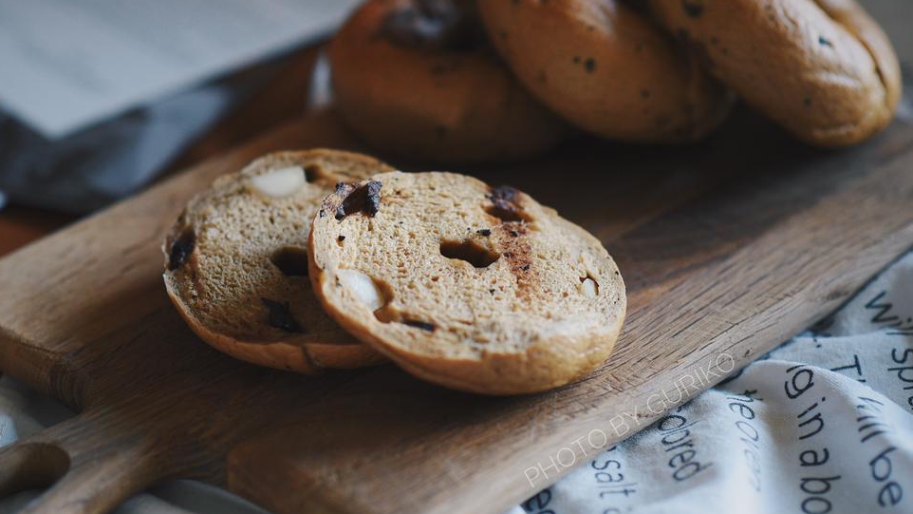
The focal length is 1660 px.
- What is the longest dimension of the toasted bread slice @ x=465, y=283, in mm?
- approx. 92 millimetres
